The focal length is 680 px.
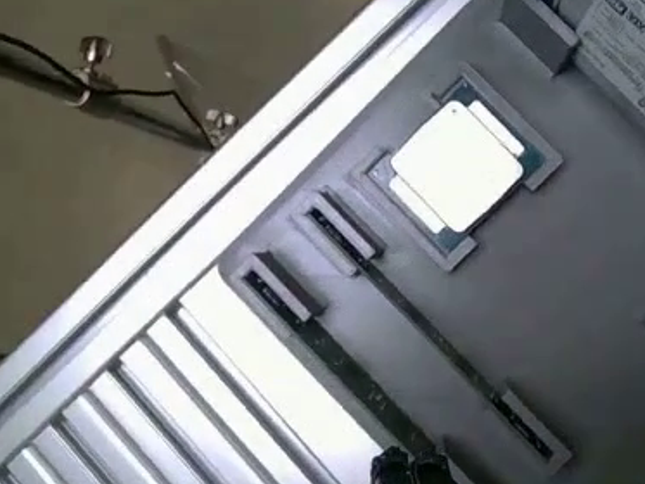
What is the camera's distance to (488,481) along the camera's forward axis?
0.276m

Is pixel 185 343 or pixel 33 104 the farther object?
pixel 33 104

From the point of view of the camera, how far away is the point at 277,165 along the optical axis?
1.011 ft

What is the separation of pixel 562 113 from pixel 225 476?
0.707 ft

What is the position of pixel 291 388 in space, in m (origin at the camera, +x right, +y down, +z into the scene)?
(-0.014, 0.065, 0.301)

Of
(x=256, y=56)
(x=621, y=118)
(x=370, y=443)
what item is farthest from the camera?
(x=256, y=56)

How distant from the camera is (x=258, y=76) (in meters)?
1.168

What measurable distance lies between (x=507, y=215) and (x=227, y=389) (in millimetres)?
145

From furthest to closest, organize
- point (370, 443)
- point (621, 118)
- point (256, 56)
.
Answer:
point (256, 56)
point (370, 443)
point (621, 118)

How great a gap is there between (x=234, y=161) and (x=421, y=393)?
130mm

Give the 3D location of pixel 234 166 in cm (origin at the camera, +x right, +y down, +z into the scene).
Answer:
(-3.9, -3.3, 30.8)

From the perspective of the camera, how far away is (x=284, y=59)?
3.810ft

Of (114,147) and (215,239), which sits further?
(114,147)

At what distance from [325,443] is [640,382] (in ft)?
0.443

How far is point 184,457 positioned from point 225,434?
2.3 centimetres

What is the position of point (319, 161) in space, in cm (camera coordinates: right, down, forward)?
(-0.1, -3.4, 29.7)

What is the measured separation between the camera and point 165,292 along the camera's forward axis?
314 mm

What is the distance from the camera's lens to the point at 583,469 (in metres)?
0.268

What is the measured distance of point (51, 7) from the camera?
123.9cm

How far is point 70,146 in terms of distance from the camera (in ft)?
3.952

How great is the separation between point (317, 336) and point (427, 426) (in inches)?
2.39

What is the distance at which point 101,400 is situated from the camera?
31.8cm

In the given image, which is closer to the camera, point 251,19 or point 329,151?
point 329,151
